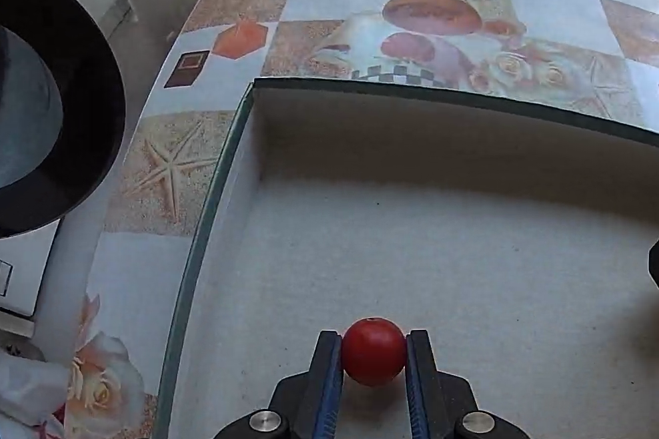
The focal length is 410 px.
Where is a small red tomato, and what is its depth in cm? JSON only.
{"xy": [374, 346], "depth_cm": 11.3}
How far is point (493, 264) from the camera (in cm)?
14.5
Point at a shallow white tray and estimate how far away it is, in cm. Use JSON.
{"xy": [493, 225], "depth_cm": 15.1}
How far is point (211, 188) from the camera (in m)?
0.123
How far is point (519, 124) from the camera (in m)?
0.141
